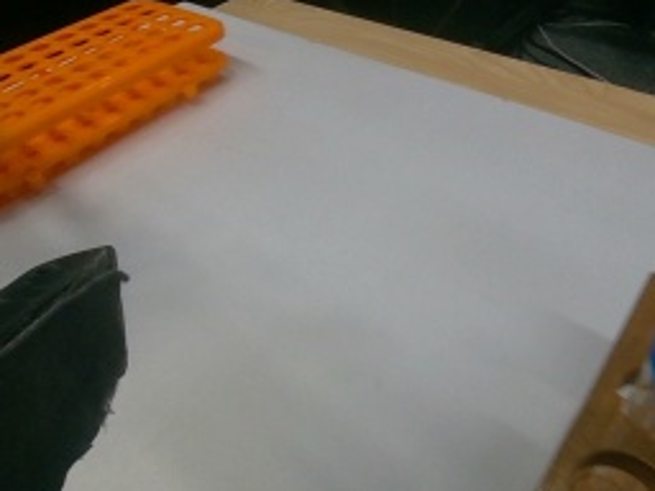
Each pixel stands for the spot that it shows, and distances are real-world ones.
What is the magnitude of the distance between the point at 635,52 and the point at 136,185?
173.5 cm

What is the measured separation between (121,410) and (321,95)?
0.281m

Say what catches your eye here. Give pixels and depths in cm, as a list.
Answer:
- orange rack (65, 77): 40.5 cm

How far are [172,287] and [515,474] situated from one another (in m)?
0.194

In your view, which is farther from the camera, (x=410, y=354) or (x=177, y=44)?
(x=177, y=44)

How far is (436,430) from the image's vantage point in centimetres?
23.3

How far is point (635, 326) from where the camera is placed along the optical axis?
15.9 cm

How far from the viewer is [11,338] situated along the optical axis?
0.204ft

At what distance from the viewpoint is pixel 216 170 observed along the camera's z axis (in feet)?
1.254

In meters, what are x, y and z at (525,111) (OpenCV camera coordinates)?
(0.141, -0.096, 0.392)

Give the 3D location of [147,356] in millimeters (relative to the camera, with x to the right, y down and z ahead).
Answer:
(-89, 55, 277)

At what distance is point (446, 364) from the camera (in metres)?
0.255

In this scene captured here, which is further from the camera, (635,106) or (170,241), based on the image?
(635,106)

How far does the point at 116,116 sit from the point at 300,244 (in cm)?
19.2

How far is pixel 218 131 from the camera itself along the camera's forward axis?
16.44 inches

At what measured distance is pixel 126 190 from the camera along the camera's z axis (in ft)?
1.233

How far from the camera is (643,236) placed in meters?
0.296

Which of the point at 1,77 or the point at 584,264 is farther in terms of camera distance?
the point at 1,77
